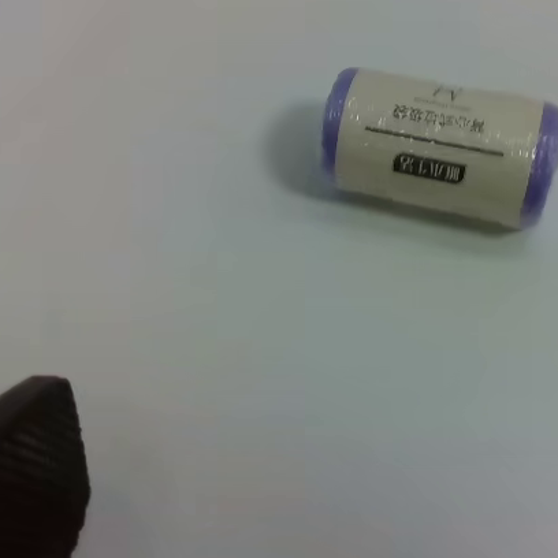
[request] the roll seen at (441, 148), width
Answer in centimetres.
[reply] About 6.3 cm.
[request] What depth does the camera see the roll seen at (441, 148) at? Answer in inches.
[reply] About 15.7 in.
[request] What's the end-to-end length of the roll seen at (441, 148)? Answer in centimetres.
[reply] About 11.4 cm.
